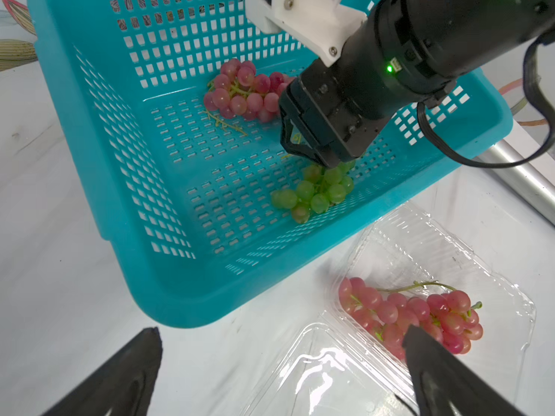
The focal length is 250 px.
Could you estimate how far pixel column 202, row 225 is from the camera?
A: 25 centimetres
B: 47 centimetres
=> A
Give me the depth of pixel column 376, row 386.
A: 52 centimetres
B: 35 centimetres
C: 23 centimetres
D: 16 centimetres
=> C
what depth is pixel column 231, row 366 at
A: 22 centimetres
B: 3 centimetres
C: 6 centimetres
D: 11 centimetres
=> A
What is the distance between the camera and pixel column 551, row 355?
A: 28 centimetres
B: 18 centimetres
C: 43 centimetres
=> A
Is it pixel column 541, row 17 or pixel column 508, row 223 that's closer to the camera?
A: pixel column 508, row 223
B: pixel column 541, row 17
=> B
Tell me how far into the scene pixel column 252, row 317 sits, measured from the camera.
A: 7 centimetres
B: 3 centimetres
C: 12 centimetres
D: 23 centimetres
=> D
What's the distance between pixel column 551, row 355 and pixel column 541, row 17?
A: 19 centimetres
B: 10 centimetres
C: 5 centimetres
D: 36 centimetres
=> D
